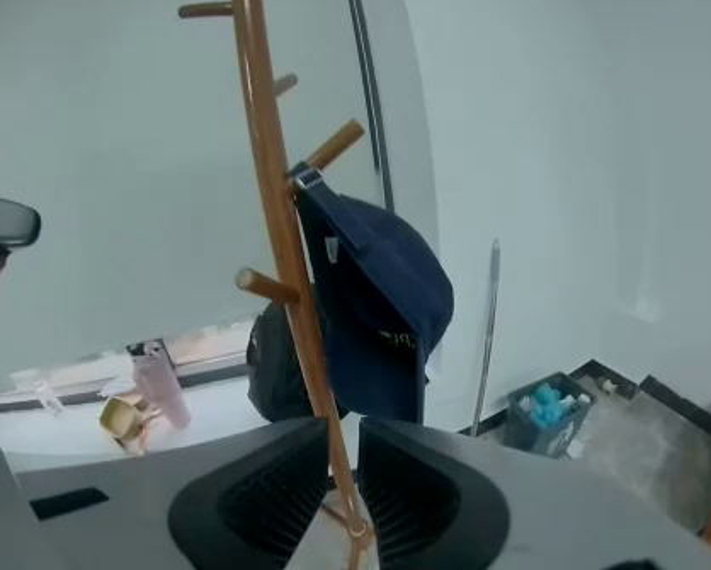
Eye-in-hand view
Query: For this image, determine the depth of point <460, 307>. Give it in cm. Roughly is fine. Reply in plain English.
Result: The distance from the camera to point <460, 307> is 67 centimetres.
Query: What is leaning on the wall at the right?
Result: It is a thin, metallic-looking pole.
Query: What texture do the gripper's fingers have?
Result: Their inner faces have rows of ridges.
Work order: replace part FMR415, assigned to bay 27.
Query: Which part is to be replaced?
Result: The part to be replaced is FMR415.
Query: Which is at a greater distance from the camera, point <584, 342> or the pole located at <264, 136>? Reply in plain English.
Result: Between point <584, 342> and the pole located at <264, 136>, the object deeper in the scene is point <584, 342>.
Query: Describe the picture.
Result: A gripper's dark fingers point toward a wooden coat stand with a navy cap and a dark bag on it, with a pink bottle on a ledge to the left and a filled bin by the wall to the right.
